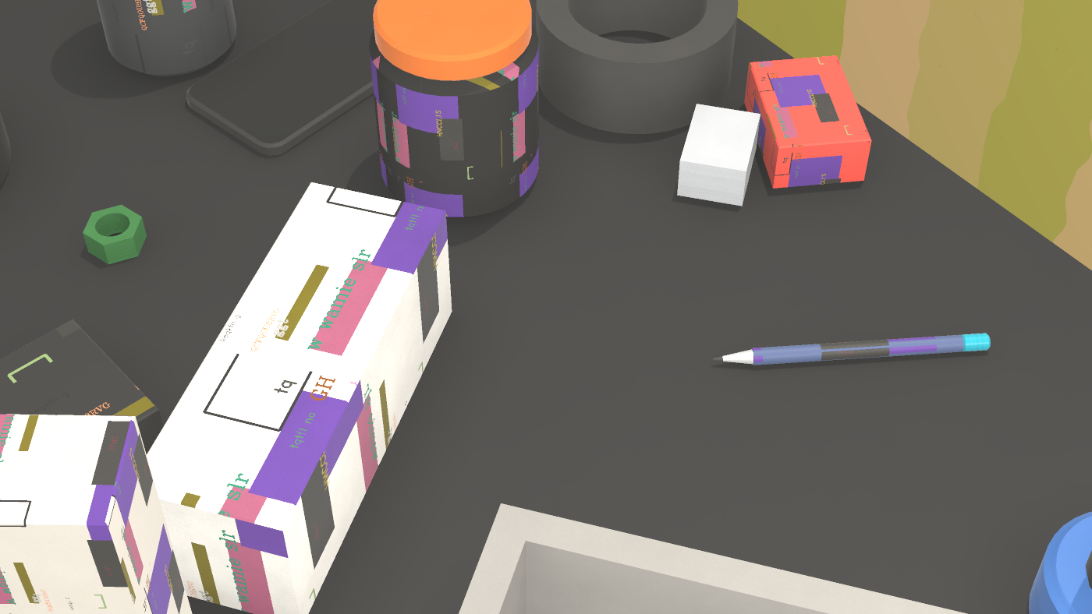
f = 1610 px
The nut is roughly 3 centimetres across.
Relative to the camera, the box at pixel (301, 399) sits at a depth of 65 centimetres.
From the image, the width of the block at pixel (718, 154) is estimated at 4 centimetres.
